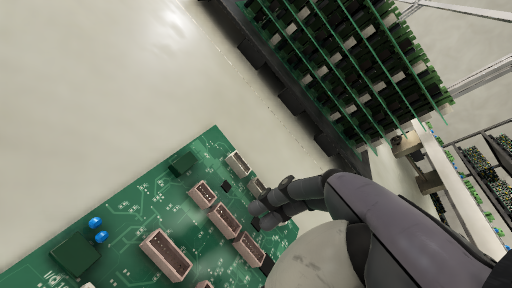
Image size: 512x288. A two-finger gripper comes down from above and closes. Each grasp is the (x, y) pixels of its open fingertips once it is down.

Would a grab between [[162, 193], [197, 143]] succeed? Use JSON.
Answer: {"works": true}

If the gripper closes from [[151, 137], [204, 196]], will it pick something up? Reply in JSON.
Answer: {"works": false, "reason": "blocked"}

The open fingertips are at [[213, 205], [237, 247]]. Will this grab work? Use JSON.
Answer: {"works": false, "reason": "too_narrow"}

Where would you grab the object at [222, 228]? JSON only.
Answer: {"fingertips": [[213, 244], [236, 210]]}

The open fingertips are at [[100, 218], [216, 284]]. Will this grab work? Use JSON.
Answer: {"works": false, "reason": "blocked"}

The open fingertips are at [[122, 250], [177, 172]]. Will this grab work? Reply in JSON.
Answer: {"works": false, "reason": "slips"}

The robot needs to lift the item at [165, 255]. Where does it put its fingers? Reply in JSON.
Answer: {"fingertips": [[139, 284], [182, 233]]}

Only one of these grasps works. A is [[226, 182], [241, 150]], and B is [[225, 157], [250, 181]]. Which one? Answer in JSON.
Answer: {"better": "A", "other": "blocked"}

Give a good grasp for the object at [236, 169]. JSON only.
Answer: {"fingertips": [[226, 176], [243, 156]]}

